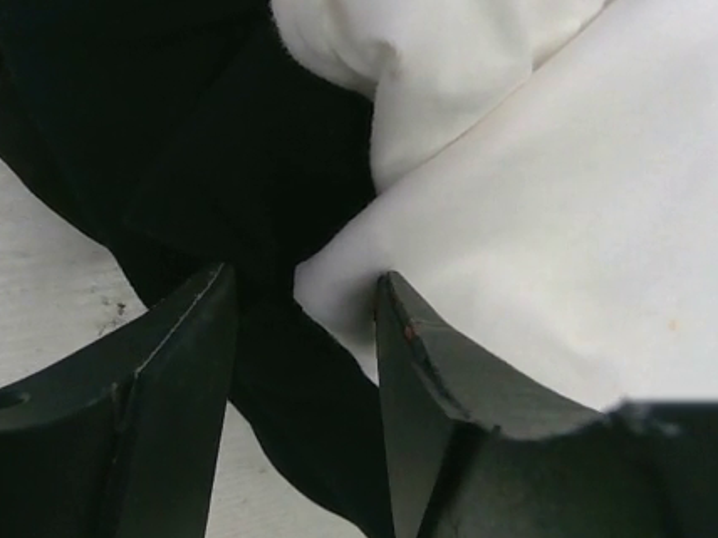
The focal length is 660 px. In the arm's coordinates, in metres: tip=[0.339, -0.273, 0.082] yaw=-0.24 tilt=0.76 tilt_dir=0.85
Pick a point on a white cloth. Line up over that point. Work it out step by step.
White cloth: at (596, 22)
Spot straight below the gripper: (293, 271)
Gap right in the picture ≈ 0.065 m
Gap up in the picture ≈ 0.057 m
Picture right, in the arm's axes = (cos(yaw), sin(yaw)) = (cos(-0.24), sin(-0.24)) = (0.971, -0.238)
Picture up, in the arm's axes = (-sin(yaw), cos(yaw)) = (0.238, 0.971)
Move = gap right × picture right + gap up × picture up = 0.065 × (0.971, -0.238) + 0.057 × (0.238, 0.971) = (0.077, 0.040) m
Target = tip + move = (0.339, -0.273) + (0.077, 0.040) = (0.416, -0.233) m
Distance to move = √(0.077² + 0.040²) = 0.087 m
Lined up already (within 0.02 m)? 0.087 ≥ 0.02, so no
